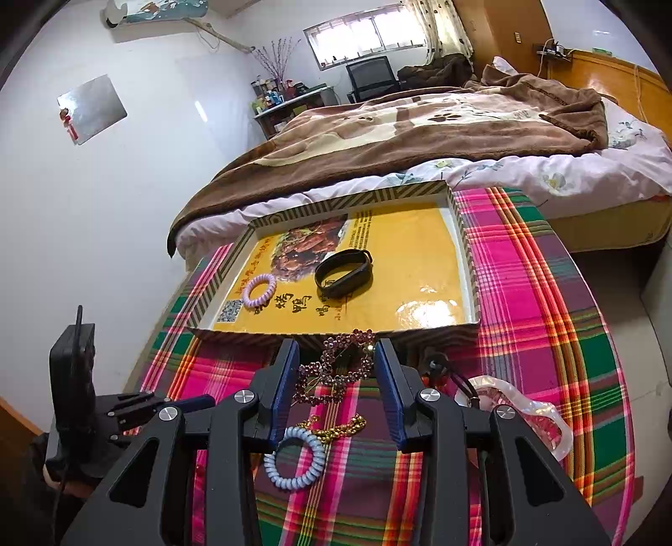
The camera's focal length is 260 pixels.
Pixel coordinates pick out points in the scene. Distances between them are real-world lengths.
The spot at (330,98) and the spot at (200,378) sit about 2.635 m from each other.
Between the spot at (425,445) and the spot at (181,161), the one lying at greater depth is the spot at (181,161).
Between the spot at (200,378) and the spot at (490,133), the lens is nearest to the spot at (200,378).
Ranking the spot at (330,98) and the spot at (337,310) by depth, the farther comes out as the spot at (330,98).
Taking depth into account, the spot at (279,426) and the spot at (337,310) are 0.195 m apart.
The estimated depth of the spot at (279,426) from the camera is 0.071 m.
